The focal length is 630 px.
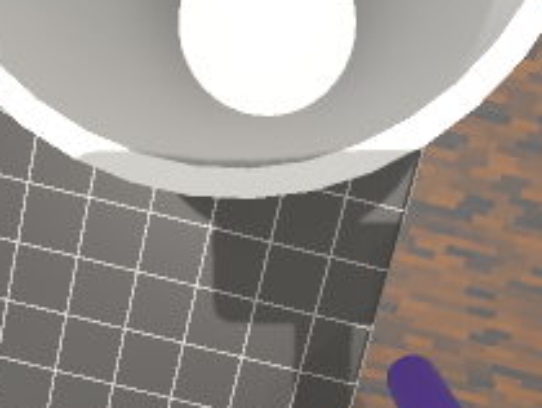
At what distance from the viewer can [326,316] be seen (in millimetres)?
166

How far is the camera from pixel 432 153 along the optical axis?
106.8cm

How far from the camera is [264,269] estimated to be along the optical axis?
6.53 inches

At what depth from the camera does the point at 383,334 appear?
3.592ft

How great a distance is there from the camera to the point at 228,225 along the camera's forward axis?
165 millimetres

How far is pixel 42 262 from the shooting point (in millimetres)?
167

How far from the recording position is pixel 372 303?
0.166m

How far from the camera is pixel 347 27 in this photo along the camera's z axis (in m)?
0.157

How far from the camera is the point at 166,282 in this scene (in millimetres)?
167
